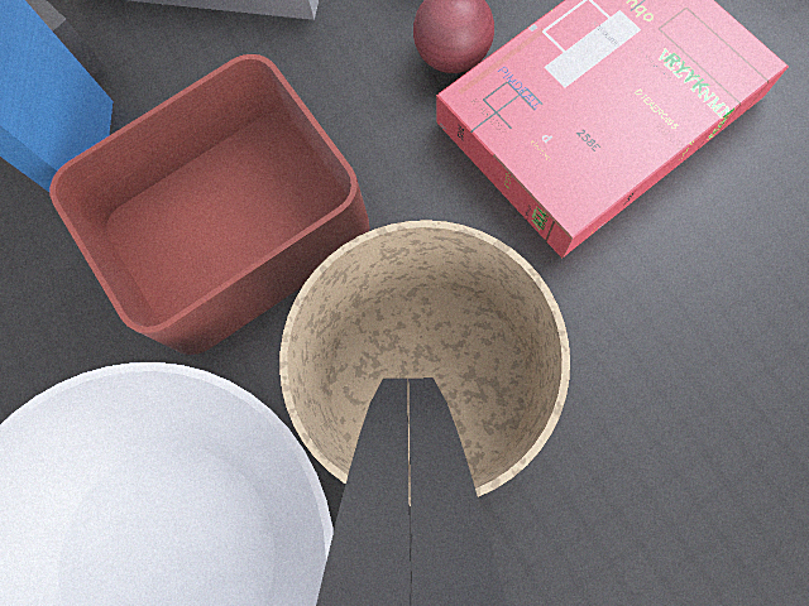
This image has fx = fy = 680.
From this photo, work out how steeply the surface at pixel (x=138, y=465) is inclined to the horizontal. Around 0 deg.
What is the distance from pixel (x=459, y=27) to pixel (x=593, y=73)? Around 66 millimetres.
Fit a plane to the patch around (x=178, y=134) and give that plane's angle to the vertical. Around 0 deg.
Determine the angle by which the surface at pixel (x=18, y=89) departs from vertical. Around 0 deg.
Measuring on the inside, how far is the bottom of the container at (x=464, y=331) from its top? Around 64 millimetres.
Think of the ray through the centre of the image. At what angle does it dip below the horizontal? Around 75 deg.
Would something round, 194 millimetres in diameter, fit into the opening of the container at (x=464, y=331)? Nope.
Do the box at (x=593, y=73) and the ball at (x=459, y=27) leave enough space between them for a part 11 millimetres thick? Nope.
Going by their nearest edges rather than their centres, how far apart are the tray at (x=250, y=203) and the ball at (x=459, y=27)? Around 66 millimetres.
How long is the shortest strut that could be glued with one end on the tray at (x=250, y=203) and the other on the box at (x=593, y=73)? Around 56 millimetres.
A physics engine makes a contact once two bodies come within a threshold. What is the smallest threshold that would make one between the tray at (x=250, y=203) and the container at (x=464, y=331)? Around 22 millimetres.
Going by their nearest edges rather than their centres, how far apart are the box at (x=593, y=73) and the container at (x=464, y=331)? Around 38 millimetres.
